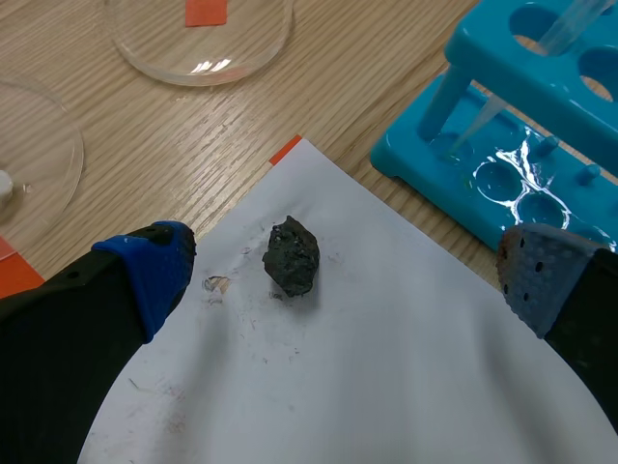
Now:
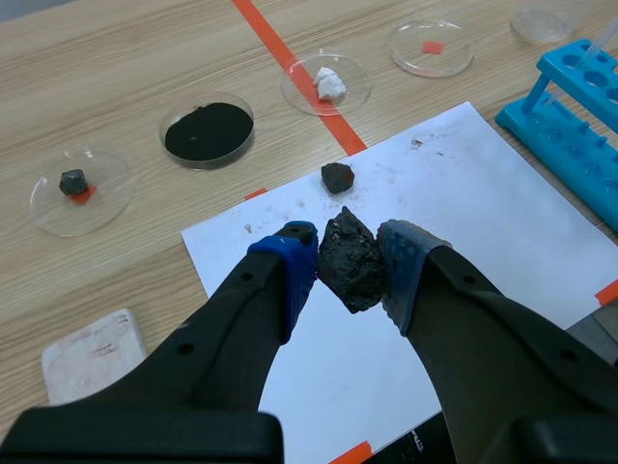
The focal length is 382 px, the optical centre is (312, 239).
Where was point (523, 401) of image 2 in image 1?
on the gripper
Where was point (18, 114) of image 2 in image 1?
out of view
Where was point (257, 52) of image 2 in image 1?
out of view
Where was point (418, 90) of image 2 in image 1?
[195, 128]
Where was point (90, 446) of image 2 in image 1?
on the gripper
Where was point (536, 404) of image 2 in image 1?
on the gripper
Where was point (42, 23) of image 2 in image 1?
out of view
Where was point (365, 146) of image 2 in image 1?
hidden
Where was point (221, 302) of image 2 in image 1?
on the gripper
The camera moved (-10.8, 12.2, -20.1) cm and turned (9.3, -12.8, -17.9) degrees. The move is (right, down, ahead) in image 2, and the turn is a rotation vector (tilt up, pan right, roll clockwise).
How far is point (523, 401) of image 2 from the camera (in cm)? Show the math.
In image 1: it moves with the camera, so can't triangulate
Depth by eye: about 7.4 cm
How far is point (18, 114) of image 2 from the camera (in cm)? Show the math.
In image 1: out of view, so can't triangulate
Depth by eye: about 37.7 cm
